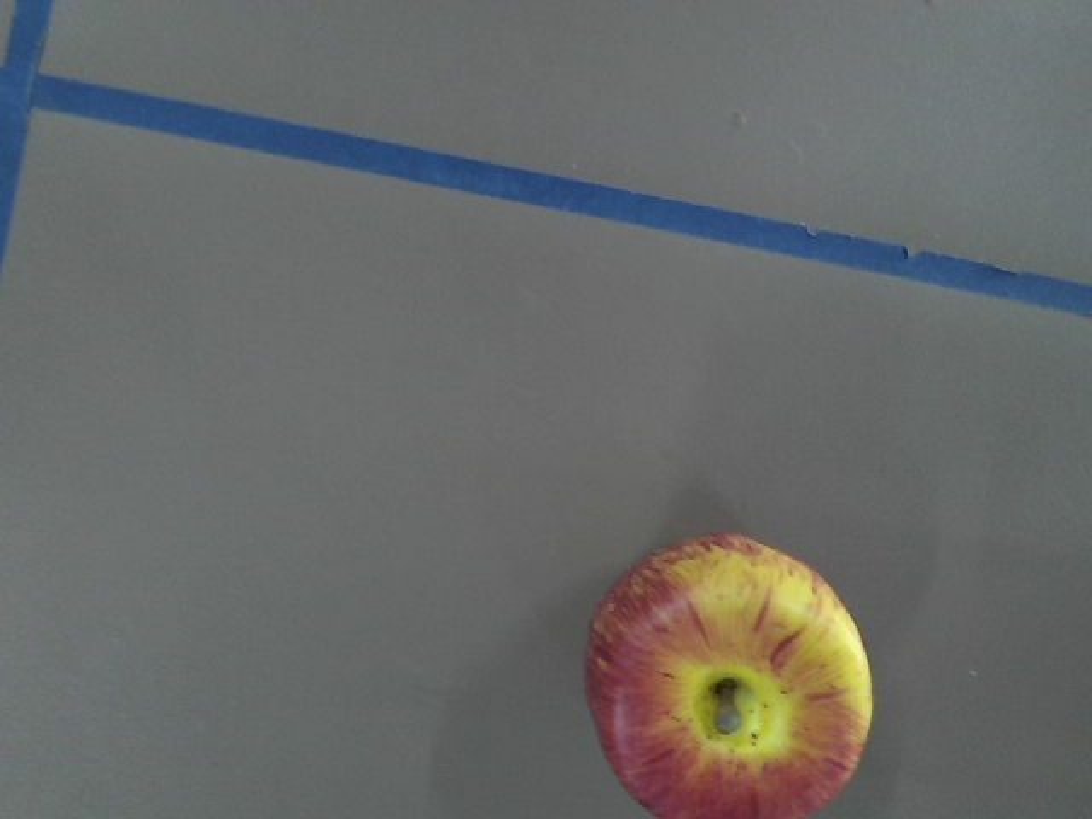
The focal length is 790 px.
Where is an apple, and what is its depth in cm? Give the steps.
Position in the image: (729, 681)
Opposite edges: (586, 676), (869, 676)
Apparent size = 869 - 586 = 283 px
True size ~ 6.8 cm
Depth = focal length * true size / apparent size = 790 * 6.8 / 283 = 19.0 cm
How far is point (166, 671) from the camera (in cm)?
22.7
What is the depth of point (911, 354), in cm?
24.3
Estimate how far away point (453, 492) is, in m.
0.233
